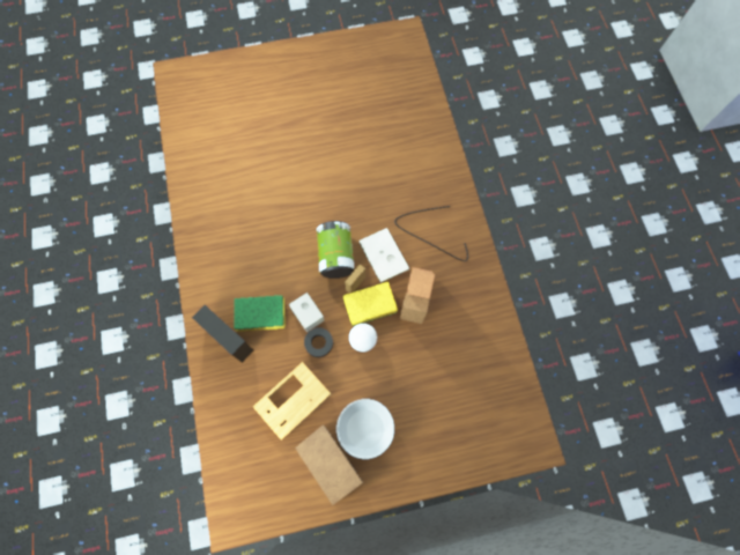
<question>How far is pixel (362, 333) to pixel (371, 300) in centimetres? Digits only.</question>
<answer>8.8</answer>
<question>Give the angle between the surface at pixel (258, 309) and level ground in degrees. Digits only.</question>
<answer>0</answer>
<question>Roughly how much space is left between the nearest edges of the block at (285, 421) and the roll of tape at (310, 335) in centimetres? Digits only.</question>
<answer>2.3</answer>
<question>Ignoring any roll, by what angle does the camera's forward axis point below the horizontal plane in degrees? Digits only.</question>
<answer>71</answer>
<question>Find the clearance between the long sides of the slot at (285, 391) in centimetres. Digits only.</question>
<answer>3.3</answer>
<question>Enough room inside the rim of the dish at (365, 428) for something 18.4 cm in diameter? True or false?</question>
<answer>false</answer>
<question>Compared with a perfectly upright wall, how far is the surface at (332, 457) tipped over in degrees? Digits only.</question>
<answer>59</answer>
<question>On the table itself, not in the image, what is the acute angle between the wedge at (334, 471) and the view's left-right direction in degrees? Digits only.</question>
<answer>54</answer>
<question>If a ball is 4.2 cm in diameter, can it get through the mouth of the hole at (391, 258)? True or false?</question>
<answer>false</answer>
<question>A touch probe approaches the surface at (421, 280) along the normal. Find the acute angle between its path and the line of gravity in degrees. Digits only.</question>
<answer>22</answer>
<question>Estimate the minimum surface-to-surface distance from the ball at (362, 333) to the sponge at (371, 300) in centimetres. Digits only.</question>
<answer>0.8</answer>
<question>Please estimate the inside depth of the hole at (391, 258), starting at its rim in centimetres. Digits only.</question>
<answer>0.8</answer>
